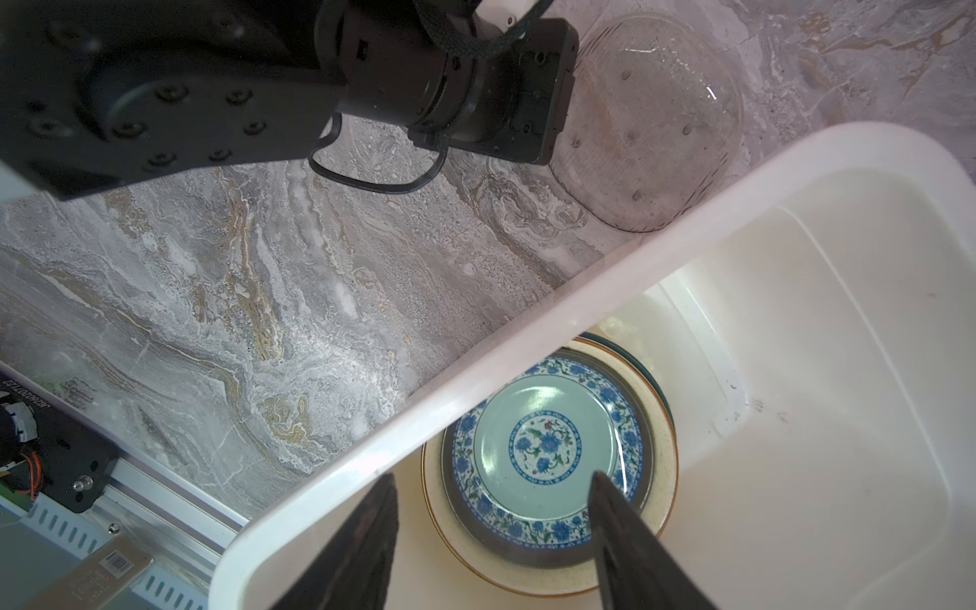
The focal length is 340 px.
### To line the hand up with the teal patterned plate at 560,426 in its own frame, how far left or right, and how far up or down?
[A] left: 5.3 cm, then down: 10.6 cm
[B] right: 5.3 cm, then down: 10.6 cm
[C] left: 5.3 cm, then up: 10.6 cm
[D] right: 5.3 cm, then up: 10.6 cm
B

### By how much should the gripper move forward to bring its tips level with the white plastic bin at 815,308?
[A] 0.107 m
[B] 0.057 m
A

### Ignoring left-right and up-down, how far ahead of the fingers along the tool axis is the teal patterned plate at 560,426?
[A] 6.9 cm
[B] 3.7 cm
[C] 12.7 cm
C

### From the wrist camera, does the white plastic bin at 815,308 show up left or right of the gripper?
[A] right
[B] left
A

